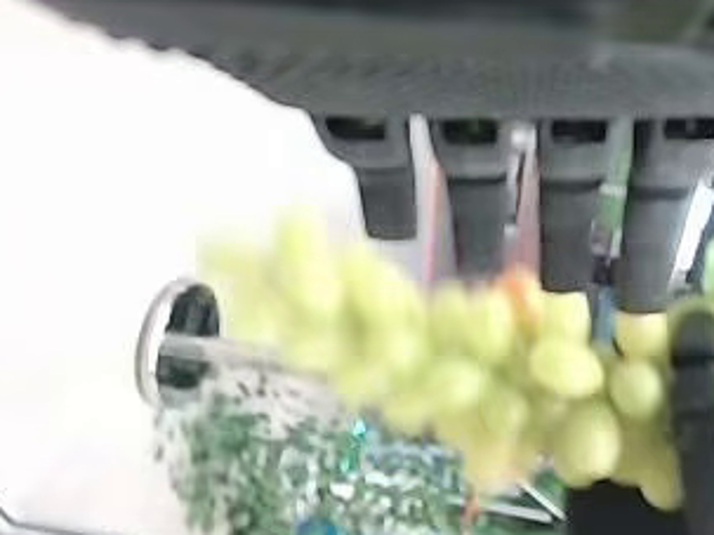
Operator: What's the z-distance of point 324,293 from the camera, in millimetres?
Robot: 196mm or so.
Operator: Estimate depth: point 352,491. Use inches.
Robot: Roughly 64.6in.
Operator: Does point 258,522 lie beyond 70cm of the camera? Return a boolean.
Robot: True
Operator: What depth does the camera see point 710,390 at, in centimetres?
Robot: 18.9cm or so.
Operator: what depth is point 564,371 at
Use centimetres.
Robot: Point 564,371 sits about 19.5cm away.
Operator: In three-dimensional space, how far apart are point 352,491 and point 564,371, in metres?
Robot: Approximately 1.525m.
